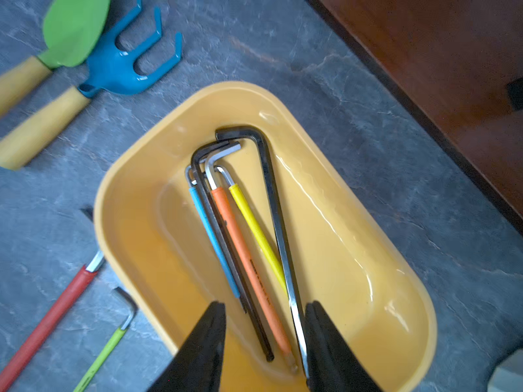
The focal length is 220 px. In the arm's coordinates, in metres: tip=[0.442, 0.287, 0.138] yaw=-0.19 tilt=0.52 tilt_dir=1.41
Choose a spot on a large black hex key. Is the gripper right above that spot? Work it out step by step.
Large black hex key: pixel (275, 216)
Spot straight below the gripper: (264, 256)
Error right in the image ~ 0.009 m
Error up in the image ~ 0.035 m
Image right, in the arm's axes = (cos(yaw), sin(yaw)) = (cos(-0.19), sin(-0.19)) = (0.982, -0.189)
Image up, in the arm's axes = (-sin(yaw), cos(yaw)) = (0.189, 0.982)
Move = error right * image right + error up * image up = 0.009 * (0.982, -0.189) + 0.035 * (0.189, 0.982) = (0.015, 0.033) m
Target = tip + move = (0.442, 0.287) + (0.015, 0.033) = (0.457, 0.320) m
Length of the move = sqrt(0.015**2 + 0.033**2) = 0.036 m
Lined up (within 0.02 m)? 0.036 >= 0.02, so no
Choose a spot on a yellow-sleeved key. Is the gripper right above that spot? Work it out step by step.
Yellow-sleeved key: pixel (255, 230)
Spot straight below the gripper: (264, 256)
Error right in the image ~ -0.010 m
Error up in the image ~ 0.024 m
Image right, in the arm's axes = (cos(yaw), sin(yaw)) = (cos(-0.19), sin(-0.19)) = (0.982, -0.189)
Image up, in the arm's axes = (-sin(yaw), cos(yaw)) = (0.189, 0.982)
Move = error right * image right + error up * image up = -0.010 * (0.982, -0.189) + 0.024 * (0.189, 0.982) = (-0.005, 0.025) m
Target = tip + move = (0.442, 0.287) + (-0.005, 0.025) = (0.437, 0.312) m
Length of the move = sqrt((-0.005)**2 + 0.025**2) = 0.025 m
Lined up (within 0.02 m)? 0.025 >= 0.02, so no
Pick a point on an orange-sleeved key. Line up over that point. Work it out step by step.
Orange-sleeved key: pixel (236, 234)
Spot straight below the gripper: (264, 256)
Error right in the image ~ -0.027 m
Error up in the image ~ 0.020 m
Image right, in the arm's axes = (cos(yaw), sin(yaw)) = (cos(-0.19), sin(-0.19)) = (0.982, -0.189)
Image up, in the arm's axes = (-sin(yaw), cos(yaw)) = (0.189, 0.982)
Move = error right * image right + error up * image up = -0.027 * (0.982, -0.189) + 0.020 * (0.189, 0.982) = (-0.023, 0.025) m
Target = tip + move = (0.442, 0.287) + (-0.023, 0.025) = (0.419, 0.312) m
Length of the move = sqrt((-0.023)**2 + 0.025**2) = 0.034 m
Lined up already (within 0.02 m)? 0.034 >= 0.02, so no
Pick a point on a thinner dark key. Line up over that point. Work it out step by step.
Thinner dark key: pixel (262, 338)
Spot straight below the gripper: (264, 256)
Error right in the image ~ -0.002 m
Error up in the image ~ -0.071 m
Image right, in the arm's axes = (cos(yaw), sin(yaw)) = (cos(-0.19), sin(-0.19)) = (0.982, -0.189)
Image up, in the arm's axes = (-sin(yaw), cos(yaw)) = (0.189, 0.982)
Move = error right * image right + error up * image up = -0.002 * (0.982, -0.189) + (-0.071) * (0.189, 0.982) = (-0.015, -0.069) m
Target = tip + move = (0.442, 0.287) + (-0.015, -0.069) = (0.427, 0.218) m
Length of the move = sqrt((-0.015)**2 + (-0.069)**2) = 0.071 m
Lined up already (within 0.02 m)? 0.071 >= 0.02, so no
